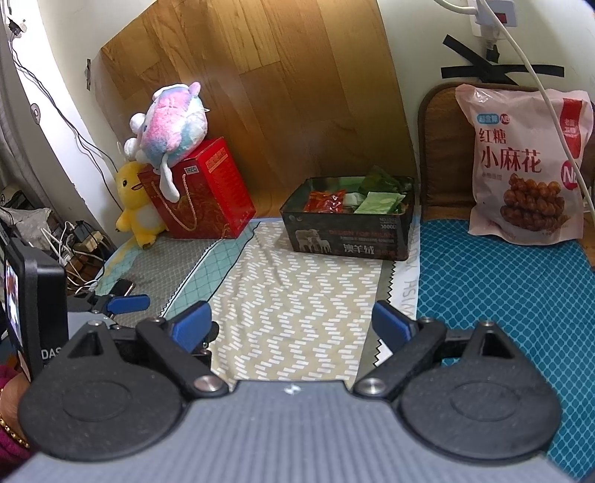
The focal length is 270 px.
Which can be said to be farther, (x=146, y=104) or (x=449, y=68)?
(x=146, y=104)

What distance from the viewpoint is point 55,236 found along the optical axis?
724mm

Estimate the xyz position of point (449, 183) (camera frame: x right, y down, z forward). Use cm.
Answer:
(26.8, -9.2, 40.5)

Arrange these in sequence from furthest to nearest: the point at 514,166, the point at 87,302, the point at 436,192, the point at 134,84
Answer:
the point at 134,84, the point at 436,192, the point at 514,166, the point at 87,302

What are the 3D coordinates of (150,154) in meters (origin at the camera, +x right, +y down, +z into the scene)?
(-0.247, -0.147, 0.428)

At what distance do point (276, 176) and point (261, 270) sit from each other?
20.2 centimetres

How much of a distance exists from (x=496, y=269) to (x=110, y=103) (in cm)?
88.7

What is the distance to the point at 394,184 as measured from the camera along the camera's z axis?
1.395 ft

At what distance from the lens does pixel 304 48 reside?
13.54 inches

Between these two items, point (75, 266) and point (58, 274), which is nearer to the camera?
point (58, 274)

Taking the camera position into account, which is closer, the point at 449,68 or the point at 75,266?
the point at 449,68

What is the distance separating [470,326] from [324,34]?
430 millimetres

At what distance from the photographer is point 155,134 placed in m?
0.406

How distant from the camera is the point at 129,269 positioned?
1.914 ft

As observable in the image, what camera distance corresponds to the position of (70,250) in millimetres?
715

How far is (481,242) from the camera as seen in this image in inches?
13.22

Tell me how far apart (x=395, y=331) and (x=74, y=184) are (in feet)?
3.062

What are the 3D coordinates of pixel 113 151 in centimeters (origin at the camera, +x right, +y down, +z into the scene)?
(-54.8, -26.7, 69.8)

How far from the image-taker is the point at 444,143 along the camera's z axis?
36.7cm

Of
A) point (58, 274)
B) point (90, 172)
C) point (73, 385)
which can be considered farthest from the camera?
point (90, 172)

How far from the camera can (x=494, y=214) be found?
12.71 inches

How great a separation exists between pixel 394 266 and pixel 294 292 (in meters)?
0.149

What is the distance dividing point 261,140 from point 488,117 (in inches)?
15.39
